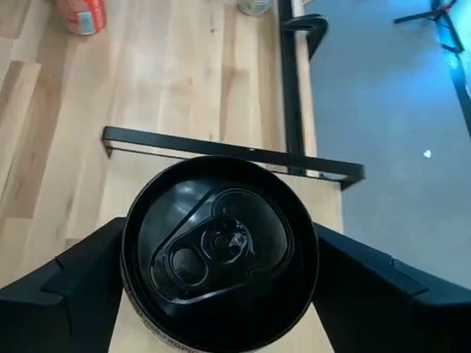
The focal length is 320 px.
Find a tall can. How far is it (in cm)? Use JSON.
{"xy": [79, 19], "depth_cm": 45.3}
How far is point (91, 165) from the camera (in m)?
0.41
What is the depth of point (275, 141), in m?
0.45
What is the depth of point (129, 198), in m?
0.25
